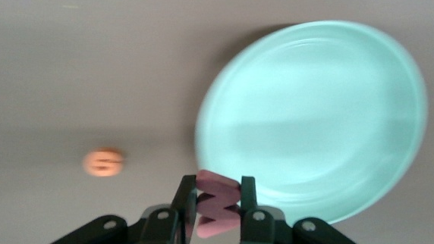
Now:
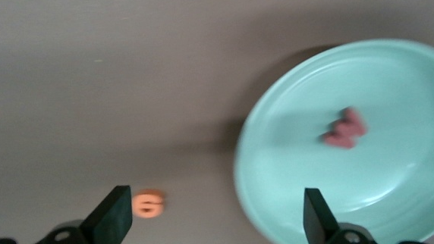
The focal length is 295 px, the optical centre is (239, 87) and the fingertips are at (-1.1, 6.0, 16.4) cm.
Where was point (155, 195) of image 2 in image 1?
[114, 153]
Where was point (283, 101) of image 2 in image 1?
[243, 77]
